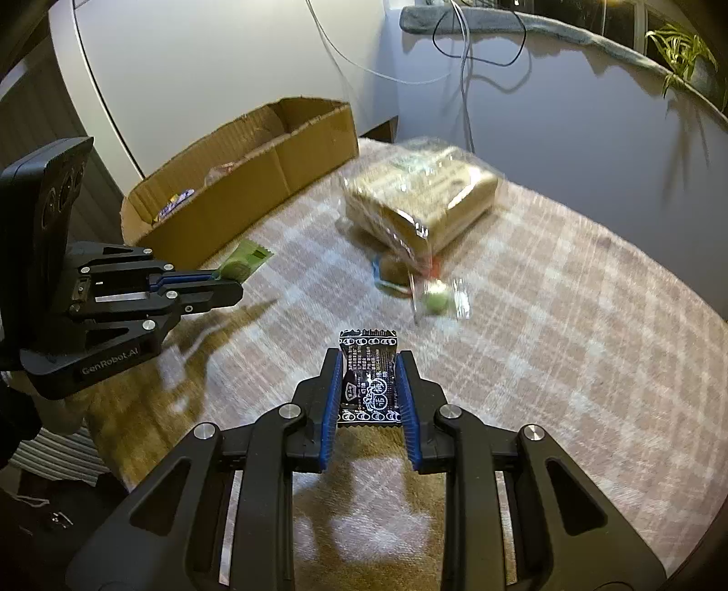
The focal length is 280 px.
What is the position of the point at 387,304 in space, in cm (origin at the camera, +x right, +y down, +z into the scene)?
(1.4, 1.1, 17.7)

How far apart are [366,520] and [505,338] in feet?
0.419

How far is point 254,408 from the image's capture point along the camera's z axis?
0.473 ft

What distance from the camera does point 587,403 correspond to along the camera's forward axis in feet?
0.377

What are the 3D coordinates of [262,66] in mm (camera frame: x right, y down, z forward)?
(-175, -376, 344)

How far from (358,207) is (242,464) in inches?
6.37

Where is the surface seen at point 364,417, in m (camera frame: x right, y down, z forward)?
(0.000, 0.054, 0.108)

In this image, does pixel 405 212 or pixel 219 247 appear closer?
pixel 405 212

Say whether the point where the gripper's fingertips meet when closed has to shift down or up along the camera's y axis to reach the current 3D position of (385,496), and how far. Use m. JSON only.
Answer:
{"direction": "down", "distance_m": 0.066}

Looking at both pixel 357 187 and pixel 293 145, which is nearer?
pixel 357 187

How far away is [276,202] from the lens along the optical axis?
253 millimetres

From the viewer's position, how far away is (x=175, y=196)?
0.294m

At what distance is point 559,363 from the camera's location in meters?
0.134

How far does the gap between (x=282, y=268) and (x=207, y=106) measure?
13.48 inches

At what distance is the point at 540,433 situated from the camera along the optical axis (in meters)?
0.062

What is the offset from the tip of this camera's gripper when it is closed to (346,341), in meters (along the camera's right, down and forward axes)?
(-0.010, -0.011, 0.002)

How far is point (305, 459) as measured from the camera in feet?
0.211

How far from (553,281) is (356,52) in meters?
0.612

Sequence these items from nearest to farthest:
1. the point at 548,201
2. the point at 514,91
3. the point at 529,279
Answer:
the point at 529,279
the point at 548,201
the point at 514,91

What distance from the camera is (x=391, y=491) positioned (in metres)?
0.111

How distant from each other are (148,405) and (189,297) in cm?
10.2

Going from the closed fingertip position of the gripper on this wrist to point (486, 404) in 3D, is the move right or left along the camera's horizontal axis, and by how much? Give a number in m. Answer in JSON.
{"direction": "right", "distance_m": 0.063}

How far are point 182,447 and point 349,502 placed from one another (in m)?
0.093

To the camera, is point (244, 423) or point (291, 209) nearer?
point (244, 423)

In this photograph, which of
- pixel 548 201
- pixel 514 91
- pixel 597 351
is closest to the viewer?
pixel 597 351

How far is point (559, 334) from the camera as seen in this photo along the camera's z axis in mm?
144

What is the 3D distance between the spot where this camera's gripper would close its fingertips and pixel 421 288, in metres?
0.062
